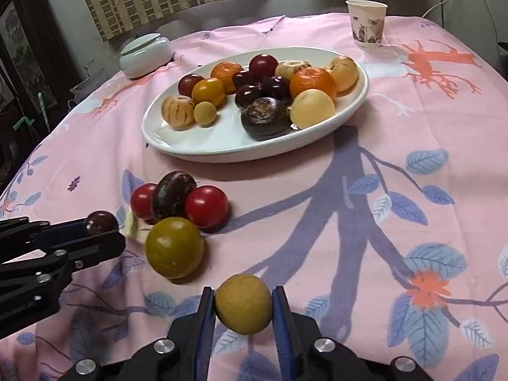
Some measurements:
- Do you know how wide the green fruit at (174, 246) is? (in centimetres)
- My estimate is 3.8 centimetres.
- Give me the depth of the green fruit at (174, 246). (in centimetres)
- 15.8 centimetres from the camera.
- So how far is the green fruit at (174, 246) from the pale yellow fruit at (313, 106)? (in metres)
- Close to 0.154 metres.
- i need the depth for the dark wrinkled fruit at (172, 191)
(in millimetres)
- Its depth is about 188 millimetres.
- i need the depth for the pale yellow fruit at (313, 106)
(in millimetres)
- Close to 199 millimetres.
